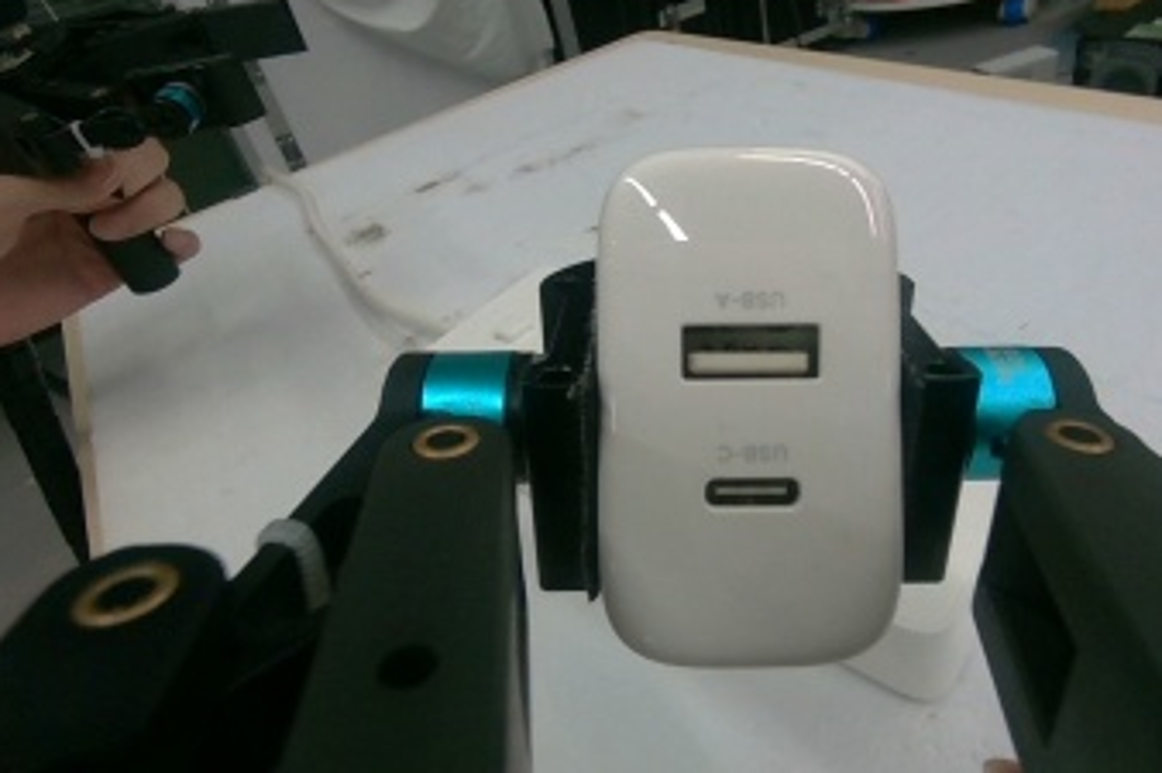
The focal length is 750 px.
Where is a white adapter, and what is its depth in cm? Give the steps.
Pixel: (747, 328)
Edges: (747, 149), (747, 664)
Size in pixels = 664 − 149 = 515 px
True size ≈ 6.3 cm
Distance from the camera = focal length × true size ÷ size in pixels = 750 × 6.3 ÷ 515 = 9.2 cm
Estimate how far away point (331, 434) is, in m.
0.31
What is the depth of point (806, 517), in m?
0.09
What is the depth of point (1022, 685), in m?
0.07
